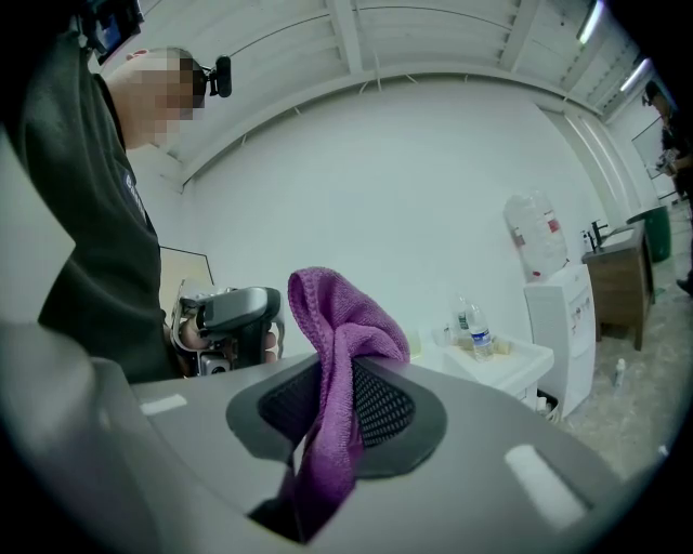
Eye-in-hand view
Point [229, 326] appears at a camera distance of 0.135 m.
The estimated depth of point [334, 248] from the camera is 0.921 m.
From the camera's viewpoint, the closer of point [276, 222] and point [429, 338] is point [429, 338].
